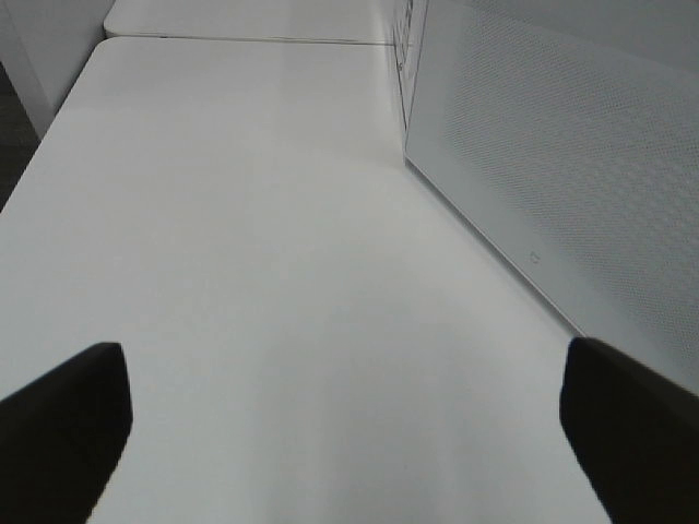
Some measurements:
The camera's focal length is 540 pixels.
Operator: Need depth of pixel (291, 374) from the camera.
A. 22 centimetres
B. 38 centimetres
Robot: B
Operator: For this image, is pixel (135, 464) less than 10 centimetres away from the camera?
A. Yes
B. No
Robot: B
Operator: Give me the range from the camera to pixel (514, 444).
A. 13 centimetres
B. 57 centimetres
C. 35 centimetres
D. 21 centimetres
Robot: C
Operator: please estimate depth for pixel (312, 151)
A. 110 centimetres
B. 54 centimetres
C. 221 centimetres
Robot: B
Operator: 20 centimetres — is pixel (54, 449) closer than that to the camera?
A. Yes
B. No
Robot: A
